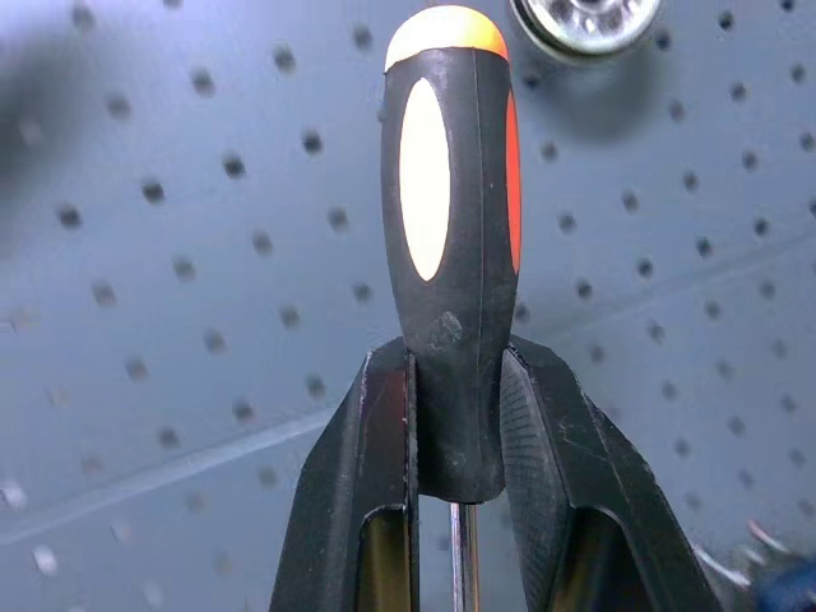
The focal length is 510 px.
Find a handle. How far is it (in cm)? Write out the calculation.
Location: (451, 184)
Edges: (388, 254), (519, 254)
Span in pixels = 519 - 388 = 131 px
Actual span ≈ 2.3 cm
Depth = focal length × actual span / span in pixels = 510 × 2.3 / 131 = 9.0 cm
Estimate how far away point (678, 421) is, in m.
0.21
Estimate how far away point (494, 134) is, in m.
0.08
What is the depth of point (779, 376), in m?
0.21
